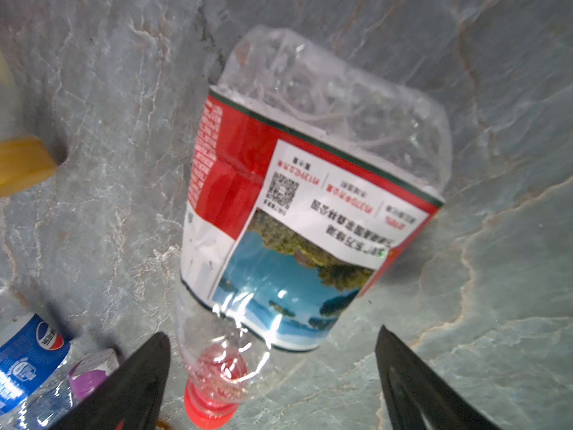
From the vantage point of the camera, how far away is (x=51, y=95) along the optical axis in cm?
12.4

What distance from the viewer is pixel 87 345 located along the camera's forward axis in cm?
21.6

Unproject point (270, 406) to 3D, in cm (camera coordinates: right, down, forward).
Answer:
(-1.2, 12.9, 17.8)

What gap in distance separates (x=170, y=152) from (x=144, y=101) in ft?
0.082

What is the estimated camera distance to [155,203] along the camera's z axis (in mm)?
135

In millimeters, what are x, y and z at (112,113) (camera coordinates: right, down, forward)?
(-91, -50, 119)

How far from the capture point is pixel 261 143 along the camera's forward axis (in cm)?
7.2

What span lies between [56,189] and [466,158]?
226mm

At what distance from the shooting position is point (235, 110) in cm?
7.2

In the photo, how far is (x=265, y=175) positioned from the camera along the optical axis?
7.5 cm

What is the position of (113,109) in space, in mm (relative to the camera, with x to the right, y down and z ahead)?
(-90, -51, 118)

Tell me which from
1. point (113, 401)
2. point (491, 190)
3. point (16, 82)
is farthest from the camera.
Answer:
point (16, 82)

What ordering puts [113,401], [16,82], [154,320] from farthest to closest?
[154,320] → [16,82] → [113,401]

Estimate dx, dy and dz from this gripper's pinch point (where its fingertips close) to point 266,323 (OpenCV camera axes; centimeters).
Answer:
(0.0, -1.3, -1.2)

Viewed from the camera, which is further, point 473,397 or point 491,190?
point 473,397

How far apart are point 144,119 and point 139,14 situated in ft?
0.134

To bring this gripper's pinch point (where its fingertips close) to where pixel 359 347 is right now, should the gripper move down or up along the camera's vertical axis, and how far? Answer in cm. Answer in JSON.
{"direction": "down", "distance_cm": 2.0}

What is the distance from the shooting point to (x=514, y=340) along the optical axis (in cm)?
11.4

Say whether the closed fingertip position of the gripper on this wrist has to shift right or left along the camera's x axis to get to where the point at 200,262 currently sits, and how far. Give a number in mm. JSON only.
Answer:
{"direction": "left", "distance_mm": 25}

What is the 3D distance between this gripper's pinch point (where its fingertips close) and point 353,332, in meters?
0.058

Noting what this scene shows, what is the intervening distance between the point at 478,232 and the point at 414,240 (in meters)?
0.022

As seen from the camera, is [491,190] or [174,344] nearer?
[491,190]

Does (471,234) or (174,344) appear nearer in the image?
(471,234)

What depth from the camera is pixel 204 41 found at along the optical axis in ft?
0.316

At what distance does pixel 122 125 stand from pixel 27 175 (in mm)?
53

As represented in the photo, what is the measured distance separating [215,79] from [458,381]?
18.0 centimetres

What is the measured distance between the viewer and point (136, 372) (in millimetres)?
78
